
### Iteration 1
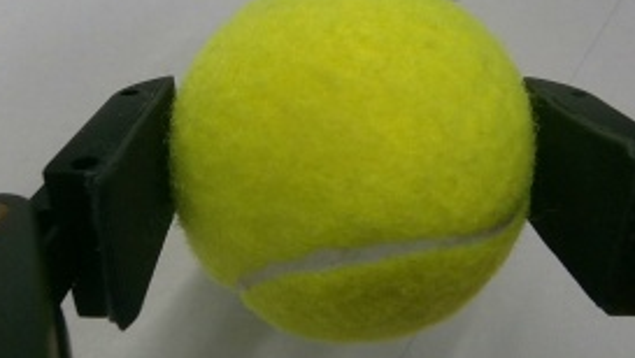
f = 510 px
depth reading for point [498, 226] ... 8.6 cm.

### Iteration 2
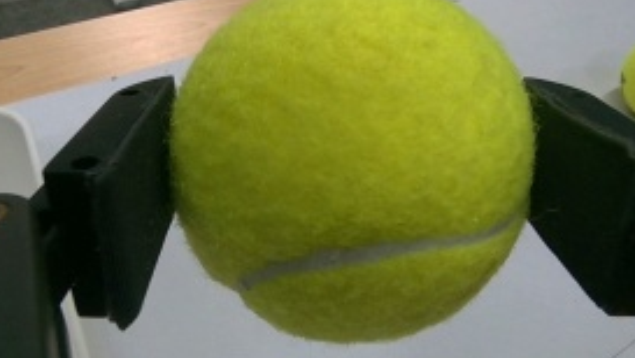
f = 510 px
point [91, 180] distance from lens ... 7.2 cm.

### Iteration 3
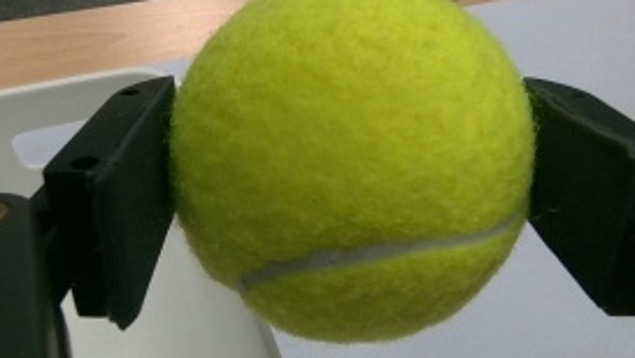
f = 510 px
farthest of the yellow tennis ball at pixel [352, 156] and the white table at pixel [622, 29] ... The white table.
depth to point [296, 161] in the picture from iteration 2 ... 7.7 cm.
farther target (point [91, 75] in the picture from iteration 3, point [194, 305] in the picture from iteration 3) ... Point [194, 305] in the picture from iteration 3.

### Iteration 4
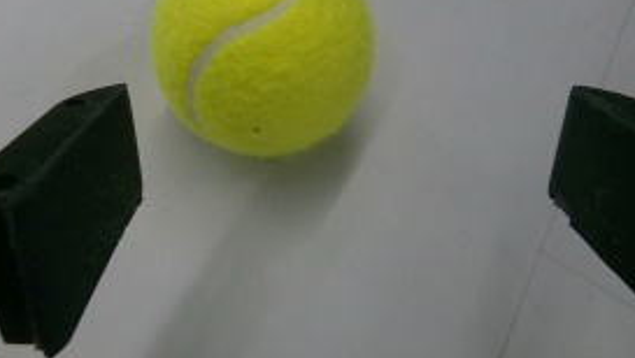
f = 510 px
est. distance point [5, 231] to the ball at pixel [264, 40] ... 7.6 cm.
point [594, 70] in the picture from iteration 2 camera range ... 40.5 cm.

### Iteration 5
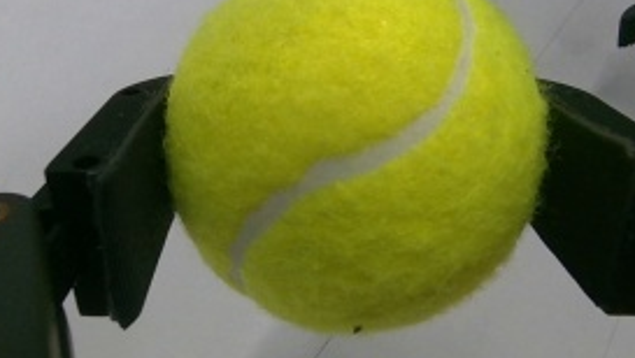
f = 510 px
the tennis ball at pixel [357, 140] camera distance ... 7.3 cm.
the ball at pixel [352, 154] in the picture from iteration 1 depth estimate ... 7.6 cm.
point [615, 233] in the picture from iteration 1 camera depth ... 8.1 cm.
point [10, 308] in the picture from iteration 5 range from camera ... 5.8 cm.
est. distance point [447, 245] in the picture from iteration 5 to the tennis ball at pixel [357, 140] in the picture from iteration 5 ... 2.2 cm.
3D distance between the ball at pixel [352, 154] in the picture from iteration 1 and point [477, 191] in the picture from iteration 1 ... 2.1 cm.
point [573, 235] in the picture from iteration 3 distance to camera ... 9.0 cm.
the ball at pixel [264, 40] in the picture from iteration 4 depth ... 12.2 cm.
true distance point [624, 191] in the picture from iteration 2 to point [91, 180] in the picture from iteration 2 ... 8.0 cm.
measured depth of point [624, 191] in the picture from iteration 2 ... 7.8 cm.
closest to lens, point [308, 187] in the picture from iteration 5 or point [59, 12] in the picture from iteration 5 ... Point [308, 187] in the picture from iteration 5.
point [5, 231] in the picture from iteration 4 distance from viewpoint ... 6.5 cm.
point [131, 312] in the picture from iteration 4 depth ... 14.3 cm.
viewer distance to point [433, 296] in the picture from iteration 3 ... 8.4 cm.
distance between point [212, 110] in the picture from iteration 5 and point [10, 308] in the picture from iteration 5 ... 3.9 cm.
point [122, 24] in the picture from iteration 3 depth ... 39.3 cm.
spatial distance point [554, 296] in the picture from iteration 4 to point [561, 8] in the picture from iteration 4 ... 14.3 cm.
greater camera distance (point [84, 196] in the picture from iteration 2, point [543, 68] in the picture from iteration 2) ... Point [543, 68] in the picture from iteration 2.
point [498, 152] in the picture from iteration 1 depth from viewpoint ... 8.2 cm.
